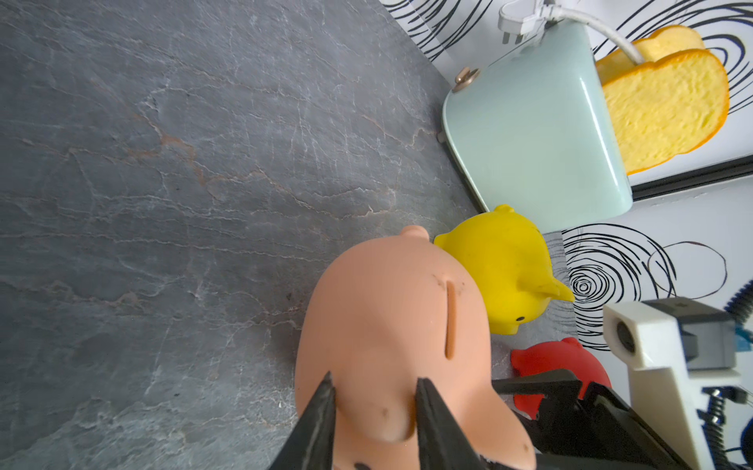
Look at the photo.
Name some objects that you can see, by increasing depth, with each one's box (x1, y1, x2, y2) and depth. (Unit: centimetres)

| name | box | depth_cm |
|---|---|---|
| yellow piggy bank | [434, 205, 574, 335] | 24.0 |
| white power plug | [498, 0, 644, 65] | 26.1 |
| bread slice | [603, 49, 729, 175] | 26.1 |
| bread slice | [596, 25, 705, 85] | 26.4 |
| light green toaster | [442, 20, 632, 233] | 29.2 |

